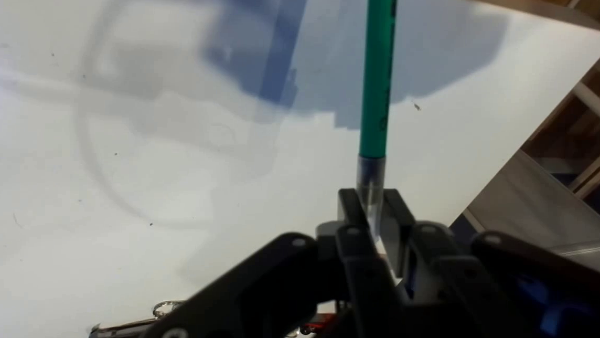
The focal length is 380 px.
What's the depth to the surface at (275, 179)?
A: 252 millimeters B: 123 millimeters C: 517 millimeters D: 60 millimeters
A
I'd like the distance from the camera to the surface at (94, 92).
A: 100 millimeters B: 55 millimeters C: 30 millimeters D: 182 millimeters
D
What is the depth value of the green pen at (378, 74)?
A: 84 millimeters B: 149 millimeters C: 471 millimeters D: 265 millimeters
B
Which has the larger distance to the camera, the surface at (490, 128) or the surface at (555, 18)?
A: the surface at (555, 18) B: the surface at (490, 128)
B
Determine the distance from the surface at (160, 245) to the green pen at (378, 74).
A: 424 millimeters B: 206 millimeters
B
